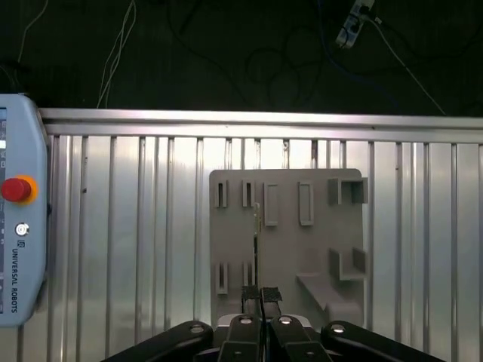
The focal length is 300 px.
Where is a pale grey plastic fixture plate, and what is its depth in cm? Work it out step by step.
Location: (312, 256)
Edge pixels: (211, 249), (361, 247)
Apparent size = √((361 - 211)² + (249 - 247)²) = 150 px
Real size ≈ 20.4 cm
Depth = focal length · real size / apparent size = 300 · 20.4 / 150 = 40.8 cm
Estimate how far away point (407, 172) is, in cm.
41.7
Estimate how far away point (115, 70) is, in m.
1.23
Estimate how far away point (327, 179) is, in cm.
40.6
